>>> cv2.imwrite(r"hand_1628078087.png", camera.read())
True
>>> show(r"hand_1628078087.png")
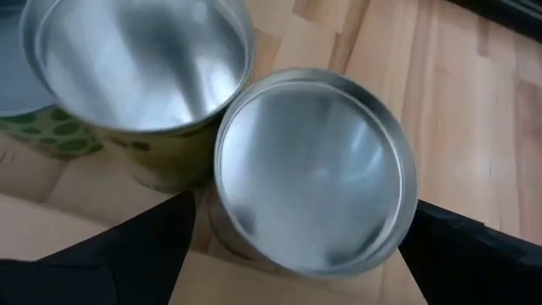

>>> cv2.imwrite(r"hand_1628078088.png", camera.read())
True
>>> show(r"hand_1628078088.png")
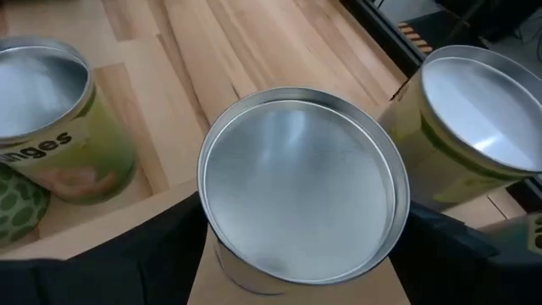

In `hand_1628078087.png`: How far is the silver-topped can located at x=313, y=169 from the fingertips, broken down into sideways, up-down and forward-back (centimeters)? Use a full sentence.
To touch the silver-topped can located at x=313, y=169, the robot must shift its gripper 0.4 cm to the right, 1.9 cm up and 1.3 cm back.
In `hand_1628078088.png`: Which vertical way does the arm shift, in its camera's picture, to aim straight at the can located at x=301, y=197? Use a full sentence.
From the wrist cam's viewpoint, getting the tool on the can located at x=301, y=197 means going up.
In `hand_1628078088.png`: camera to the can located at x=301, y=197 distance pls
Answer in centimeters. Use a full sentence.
Seen from the camera, the can located at x=301, y=197 lies at a depth of 8.7 cm.
